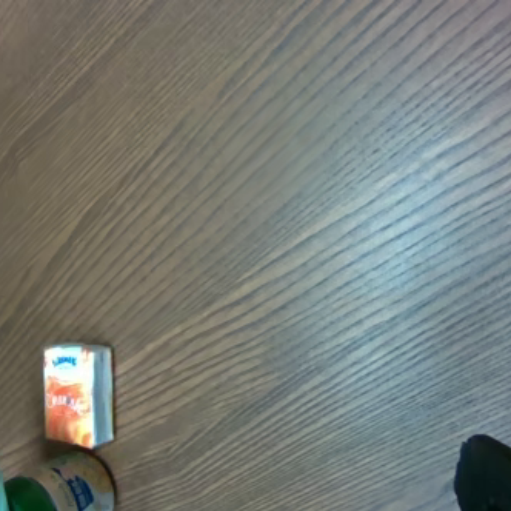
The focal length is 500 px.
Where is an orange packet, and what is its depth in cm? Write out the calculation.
Location: (76, 362)
Edge pixels: (77, 345), (79, 443)
Span in the image = sqrt((79 - 77)^2 + (443 - 345)^2) = 98 px
Actual span ≈ 7.6 cm
Depth = focal length * actual span / span in the image = 500 * 7.6 / 98 = 38.8 cm
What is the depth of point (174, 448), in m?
0.373
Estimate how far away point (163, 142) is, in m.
0.368
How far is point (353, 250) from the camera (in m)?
0.303
